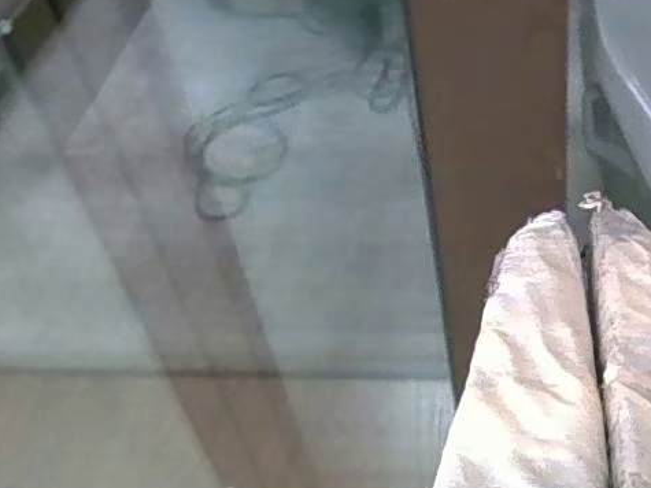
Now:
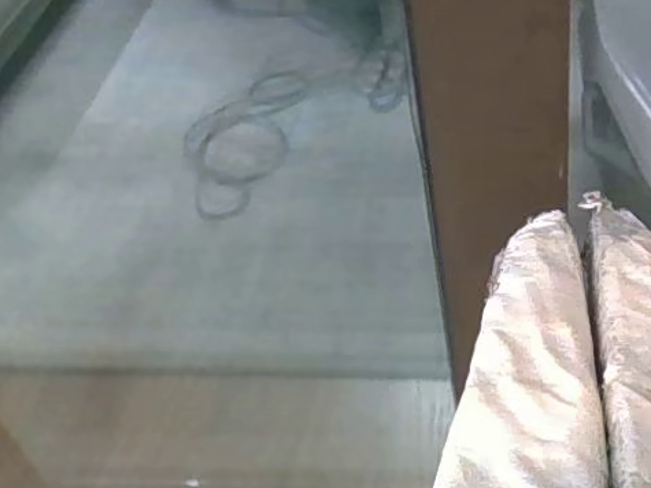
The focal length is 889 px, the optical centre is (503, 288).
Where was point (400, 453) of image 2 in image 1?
[401, 453]
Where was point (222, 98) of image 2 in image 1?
[222, 99]
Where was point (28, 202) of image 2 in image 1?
[28, 203]
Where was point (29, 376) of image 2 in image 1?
[29, 377]
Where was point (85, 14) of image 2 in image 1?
[85, 15]
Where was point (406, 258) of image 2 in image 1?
[406, 259]
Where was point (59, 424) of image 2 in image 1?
[59, 425]
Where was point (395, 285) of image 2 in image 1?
[395, 286]
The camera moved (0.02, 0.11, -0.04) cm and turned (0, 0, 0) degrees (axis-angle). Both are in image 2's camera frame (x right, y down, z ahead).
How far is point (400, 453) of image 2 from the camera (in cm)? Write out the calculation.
Match in image 1: (401, 453)
Lens distortion: small
Corrected for the turn = (401, 453) rotated by (0, 0, 0) degrees = (401, 453)
Disparity in x = 401 - 400 = 1 px, too small to triangulate
Depth ≈ 83.9 cm
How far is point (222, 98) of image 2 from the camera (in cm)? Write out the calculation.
Match in image 1: (222, 99)
Lens distortion: small
Corrected for the turn = (222, 99) rotated by (0, 0, 0) degrees = (222, 99)
Disparity in y = 99 - 98 = 1 px, too small to triangulate
Depth ≈ 52.3 cm
